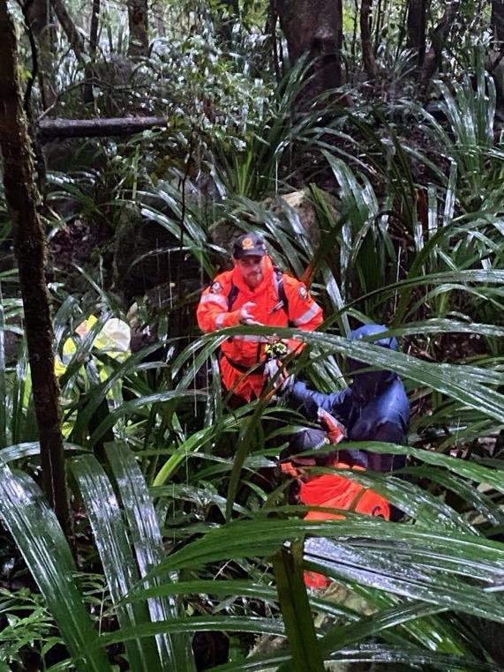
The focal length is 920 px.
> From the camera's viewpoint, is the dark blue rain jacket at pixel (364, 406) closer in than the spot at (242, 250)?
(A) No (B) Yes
(B) Yes
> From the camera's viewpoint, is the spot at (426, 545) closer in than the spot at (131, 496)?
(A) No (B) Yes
(B) Yes
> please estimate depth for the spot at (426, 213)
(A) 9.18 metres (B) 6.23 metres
(B) 6.23 metres
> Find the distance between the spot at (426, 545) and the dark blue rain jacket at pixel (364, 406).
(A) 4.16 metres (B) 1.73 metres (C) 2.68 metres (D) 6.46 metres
(B) 1.73 metres
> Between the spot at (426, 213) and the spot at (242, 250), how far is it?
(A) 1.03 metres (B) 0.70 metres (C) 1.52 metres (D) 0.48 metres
(C) 1.52 metres
